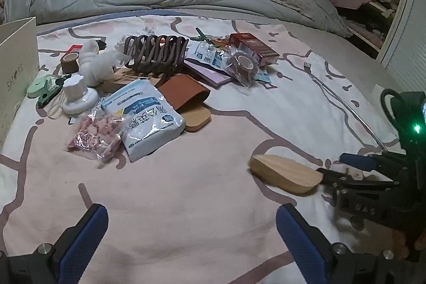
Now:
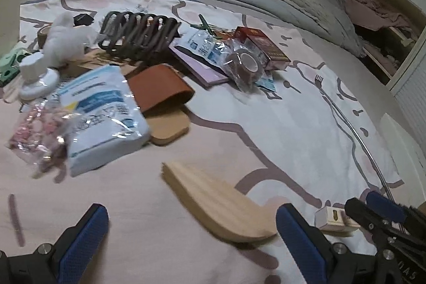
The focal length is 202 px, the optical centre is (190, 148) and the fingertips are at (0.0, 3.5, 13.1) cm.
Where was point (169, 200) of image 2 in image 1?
[209, 165]
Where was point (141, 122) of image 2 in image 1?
[177, 116]
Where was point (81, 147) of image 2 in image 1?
[135, 140]
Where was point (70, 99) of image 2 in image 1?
[117, 107]
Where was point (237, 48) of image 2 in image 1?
[234, 52]
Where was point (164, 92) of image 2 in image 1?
[188, 94]
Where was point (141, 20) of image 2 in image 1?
[156, 41]
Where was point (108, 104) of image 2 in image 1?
[149, 107]
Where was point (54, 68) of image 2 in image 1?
[91, 86]
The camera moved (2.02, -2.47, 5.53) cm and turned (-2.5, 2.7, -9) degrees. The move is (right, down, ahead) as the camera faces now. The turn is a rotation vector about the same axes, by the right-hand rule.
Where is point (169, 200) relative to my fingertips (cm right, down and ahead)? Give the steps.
Same point in image 1: (209, 165)
Lens distortion: small
Without the rotation = (209, 165) rotated by (2.5, -2.7, 9) degrees = (197, 158)
Disparity in y = 158 - 200 = -42 px
Pixels from centre = 158 - 148 = 10 px
Depth = (focal length * move down - pixels from centre * move ahead) / disparity = (202 * (-2.47) - 10 * 5.53) / (-42) = (-498.94 - 55.3) / (-42) = -554.24 / (-42) = 13.2 cm
Right of the camera = (x - centre x) * depth / focal length = (169 - 190) * 13.2 / 202 = -1.4 cm
Down from the camera = (y - centre y) * depth / focal length = (200 - 148) * 13.2 / 202 = 3.4 cm
From the fingertips = (right, down, depth) - fingertips = (-1.4, 3.4, 13.2) - (0.0, 3.5, 13.1) = (-1.4, -0.1, 0.1) cm
Between the fingers? yes
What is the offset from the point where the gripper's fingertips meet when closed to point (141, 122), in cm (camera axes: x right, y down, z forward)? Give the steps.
Same point in image 1: (177, 116)
Lens distortion: small
Without the rotation = (177, 116) rotated by (2.5, -2.7, 9) degrees = (173, 104)
Disparity in x = 173 - 141 = 32 px
Pixels from centre = 173 - 190 = -17 px
Depth = (focal length * move right - pixels from centre * move ahead) / disparity = (202 * 2.02 - (-17) * 5.53) / 32 = (408.04 - (-94.01)) / 32 = 502.05 / 32 = 15.7 cm
Right of the camera = (x - centre x) * depth / focal length = (141 - 190) * 15.7 / 202 = -3.8 cm
Down from the camera = (y - centre y) * depth / focal length = (122 - 148) * 15.7 / 202 = -2.0 cm
From the fingertips = (right, down, depth) - fingertips = (-3.8, -2.0, 15.7) - (0.0, 3.5, 13.1) = (-3.8, -5.5, 2.6) cm
Between the fingers? no
